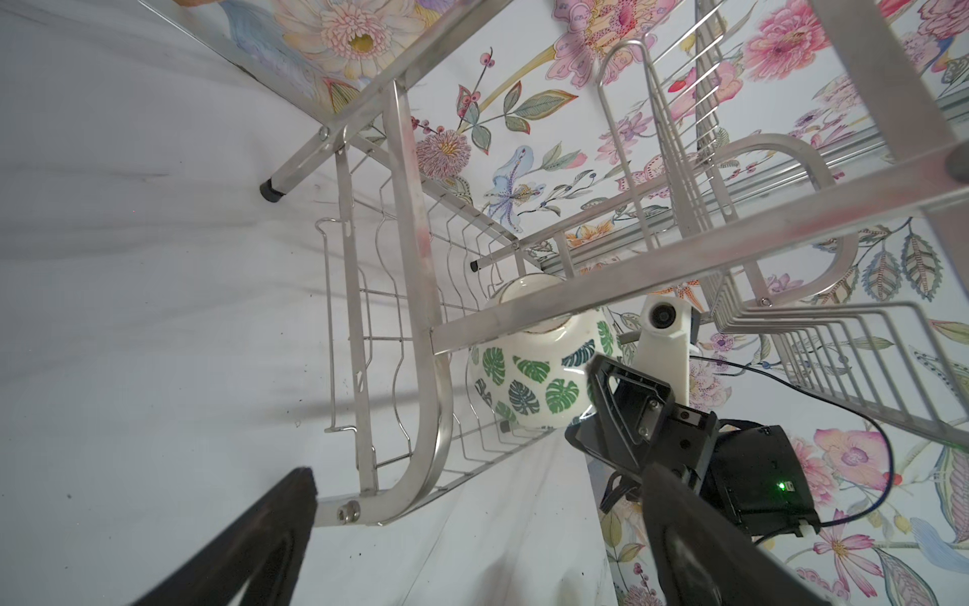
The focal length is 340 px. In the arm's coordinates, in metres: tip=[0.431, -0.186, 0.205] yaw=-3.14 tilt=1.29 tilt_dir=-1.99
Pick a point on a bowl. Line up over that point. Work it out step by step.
Bowl: at (530, 377)
Going straight down, the gripper lands at: (183, 522)
Error right in the image ≈ 0.106 m
Error up in the image ≈ 0.073 m
Image right, in the arm's axes = (cos(yaw), sin(yaw)) = (cos(-3.14), sin(-3.14)) = (-1.000, -0.002)
Image up, in the arm's axes = (-sin(yaw), cos(yaw)) = (0.002, -1.000)
Move = error right * image right + error up * image up = 0.106 * (-1.000, -0.002) + 0.073 * (0.002, -1.000) = (-0.106, -0.073) m
New position = tip + move = (0.431, -0.186) + (-0.106, -0.073) = (0.325, -0.259) m
Distance to move = sqrt((-0.106)^2 + (-0.073)^2) = 0.129 m
Lined up already (within 0.02 m)? 0.129 >= 0.02, so no
